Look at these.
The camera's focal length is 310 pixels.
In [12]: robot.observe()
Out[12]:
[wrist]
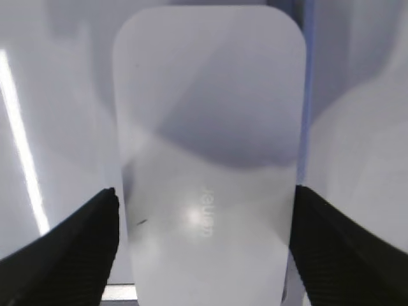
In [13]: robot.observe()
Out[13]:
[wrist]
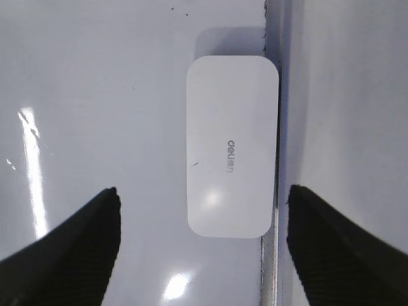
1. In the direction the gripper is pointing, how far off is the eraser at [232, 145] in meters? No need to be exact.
Around 0.09 meters forward.
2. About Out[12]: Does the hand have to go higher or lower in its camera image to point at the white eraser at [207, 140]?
It has to go up to point at the white eraser at [207, 140].
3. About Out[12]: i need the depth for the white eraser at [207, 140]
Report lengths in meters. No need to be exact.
I'd estimate 0.10 meters.
